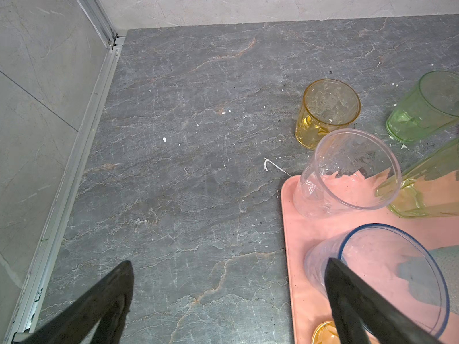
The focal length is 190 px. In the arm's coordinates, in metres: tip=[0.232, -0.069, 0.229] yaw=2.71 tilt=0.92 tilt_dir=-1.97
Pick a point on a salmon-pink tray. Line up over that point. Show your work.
Salmon-pink tray: at (439, 232)
Where the gripper would land: (234, 267)
Error right in the image ≈ 0.317 m
Error up in the image ≈ 0.044 m
Image right, in the arm's axes = (cos(yaw), sin(yaw)) = (cos(2.71), sin(2.71)) = (-0.908, 0.418)
Image up, in the arm's axes = (-sin(yaw), cos(yaw)) = (-0.418, -0.908)
Move = error right × image right + error up × image up = 0.317 × (-0.908, 0.418) + 0.044 × (-0.418, -0.908) = (-0.306, 0.093) m
New position = tip + move = (0.232, -0.069) + (-0.306, 0.093) = (-0.074, 0.024) m
Length of the move = √((-0.306)² + 0.093²) = 0.320 m
Lined up before the move (within 0.02 m)? 0.320 ≥ 0.02, so no
